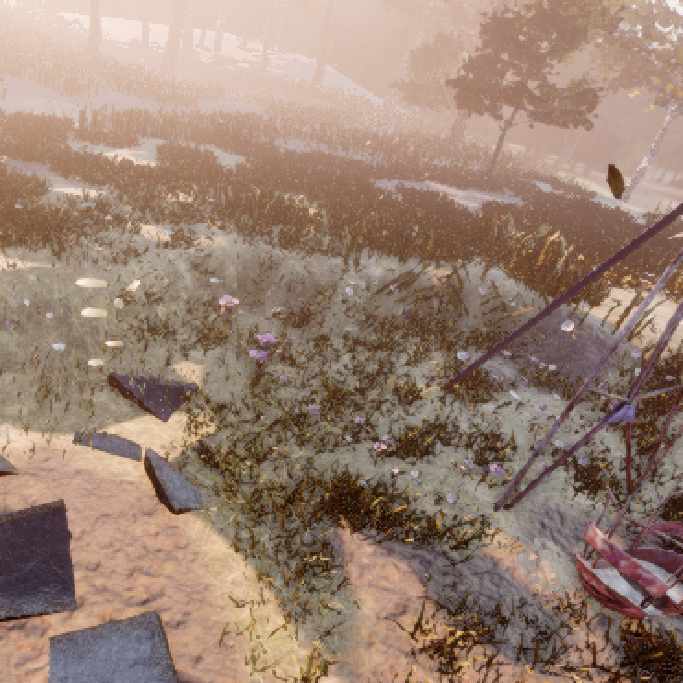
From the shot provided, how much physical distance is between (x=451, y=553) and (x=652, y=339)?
999cm

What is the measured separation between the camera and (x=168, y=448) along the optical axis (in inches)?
311

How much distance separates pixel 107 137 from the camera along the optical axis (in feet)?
77.7

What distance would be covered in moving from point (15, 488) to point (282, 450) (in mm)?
3907

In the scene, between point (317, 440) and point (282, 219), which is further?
point (282, 219)

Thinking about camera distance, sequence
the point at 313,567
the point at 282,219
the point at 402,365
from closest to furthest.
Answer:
1. the point at 313,567
2. the point at 402,365
3. the point at 282,219

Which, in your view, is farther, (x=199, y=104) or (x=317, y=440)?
(x=199, y=104)

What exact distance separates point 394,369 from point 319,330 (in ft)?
6.03

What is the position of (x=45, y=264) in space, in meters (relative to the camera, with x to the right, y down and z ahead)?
(-5.72, -1.50, 10.82)

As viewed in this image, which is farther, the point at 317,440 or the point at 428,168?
the point at 428,168

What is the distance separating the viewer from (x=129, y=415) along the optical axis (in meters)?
8.80

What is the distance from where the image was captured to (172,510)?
707 centimetres

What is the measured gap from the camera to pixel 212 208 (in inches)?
674

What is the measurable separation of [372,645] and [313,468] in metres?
2.94

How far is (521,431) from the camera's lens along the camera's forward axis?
1158 centimetres

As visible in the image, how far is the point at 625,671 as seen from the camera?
276 inches

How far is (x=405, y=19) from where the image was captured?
67.4 meters

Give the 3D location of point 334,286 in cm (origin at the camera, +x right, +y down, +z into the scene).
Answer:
(-26, -125, 1428)

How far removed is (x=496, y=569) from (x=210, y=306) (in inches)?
333

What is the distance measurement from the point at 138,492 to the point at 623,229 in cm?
2903

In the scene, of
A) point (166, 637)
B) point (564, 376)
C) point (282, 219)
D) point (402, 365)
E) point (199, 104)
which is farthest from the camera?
point (199, 104)

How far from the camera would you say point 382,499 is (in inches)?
310

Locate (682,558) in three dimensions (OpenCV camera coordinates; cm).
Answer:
(453, 299, 853)
